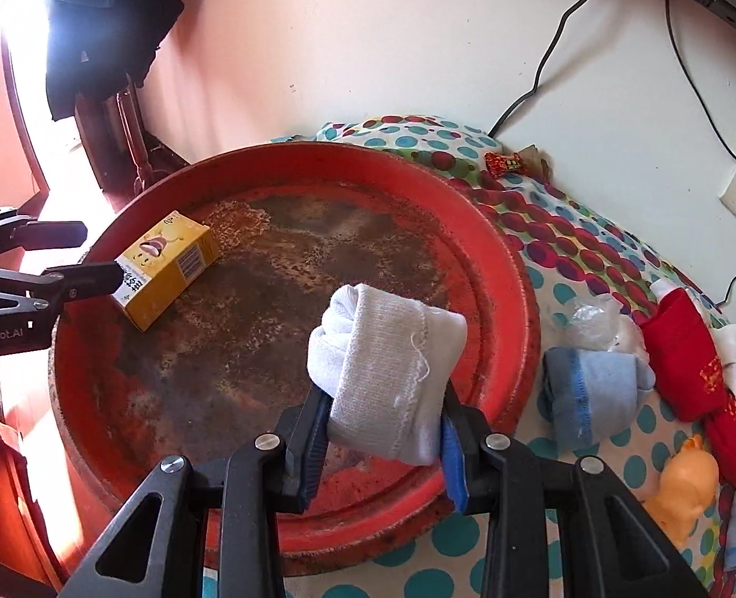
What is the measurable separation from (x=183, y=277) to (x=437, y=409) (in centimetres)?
19.6

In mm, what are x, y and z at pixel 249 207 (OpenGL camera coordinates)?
(-108, 83, -272)

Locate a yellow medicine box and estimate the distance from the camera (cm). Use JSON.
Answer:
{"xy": [165, 265], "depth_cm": 18.5}

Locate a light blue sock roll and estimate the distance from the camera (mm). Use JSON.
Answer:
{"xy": [588, 393], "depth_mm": 139}

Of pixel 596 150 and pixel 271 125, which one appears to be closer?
pixel 596 150

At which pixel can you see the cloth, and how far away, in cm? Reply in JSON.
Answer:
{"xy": [447, 535], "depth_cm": 12.5}

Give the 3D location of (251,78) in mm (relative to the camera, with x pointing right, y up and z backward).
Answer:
(-296, 545, -631)

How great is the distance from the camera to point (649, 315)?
21.8 centimetres

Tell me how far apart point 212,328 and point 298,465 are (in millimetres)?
149

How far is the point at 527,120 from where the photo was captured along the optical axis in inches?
12.58

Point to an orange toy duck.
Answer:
[684, 483]

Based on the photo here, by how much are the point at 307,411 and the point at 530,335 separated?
12.3cm

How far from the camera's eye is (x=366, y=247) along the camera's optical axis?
0.245m

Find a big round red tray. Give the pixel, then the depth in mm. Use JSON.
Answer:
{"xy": [510, 309], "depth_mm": 185}

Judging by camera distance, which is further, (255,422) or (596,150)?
(596,150)

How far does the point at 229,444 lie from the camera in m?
0.148

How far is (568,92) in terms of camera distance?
10.22 inches

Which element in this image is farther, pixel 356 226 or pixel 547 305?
pixel 356 226

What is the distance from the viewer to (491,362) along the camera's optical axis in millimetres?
184

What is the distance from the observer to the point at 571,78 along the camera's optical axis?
0.805ft

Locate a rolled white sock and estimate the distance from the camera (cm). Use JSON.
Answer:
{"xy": [383, 367], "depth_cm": 9.0}

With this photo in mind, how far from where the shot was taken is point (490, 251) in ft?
0.705

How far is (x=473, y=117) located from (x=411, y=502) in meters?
0.432
